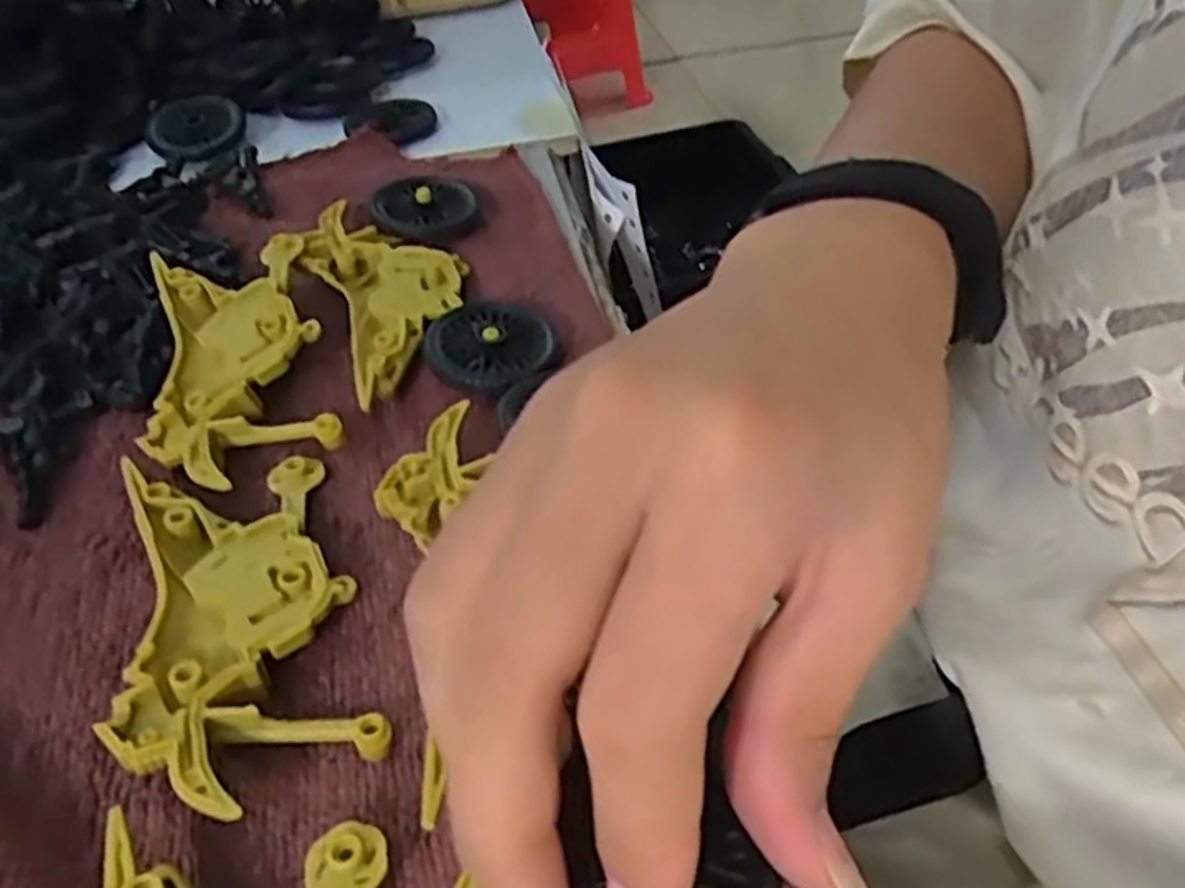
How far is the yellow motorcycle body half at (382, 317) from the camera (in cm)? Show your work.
Edges: (466, 263), (358, 404)
True size ≈ 5.6 cm
Size in pixels = √((466 − 358)² + (404 − 263)²) = 178 px
Focal length ≈ 950 px
Distance from the camera = focal length × true size ÷ size in pixels = 950 × 5.6 ÷ 178 = 29.9 cm
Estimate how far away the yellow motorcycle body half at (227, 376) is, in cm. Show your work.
Edges: (298, 235), (206, 488)
True size ≈ 7.7 cm
Size in pixels = √((298 − 206)² + (488 − 235)²) = 269 px
Distance from the camera = focal length × true size ÷ size in pixels = 950 × 7.7 ÷ 269 = 27.2 cm
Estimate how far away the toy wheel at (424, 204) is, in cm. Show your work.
Edges: (369, 208), (480, 208)
True size ≈ 3.9 cm
Size in pixels = 480 − 369 = 111 px
Distance from the camera = focal length × true size ÷ size in pixels = 950 × 3.9 ÷ 111 = 33.4 cm
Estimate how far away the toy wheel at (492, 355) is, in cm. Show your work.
Edges: (422, 349), (562, 349)
True size ≈ 4.1 cm
Size in pixels = 562 − 422 = 140 px
Distance from the camera = focal length × true size ÷ size in pixels = 950 × 4.1 ÷ 140 = 27.8 cm
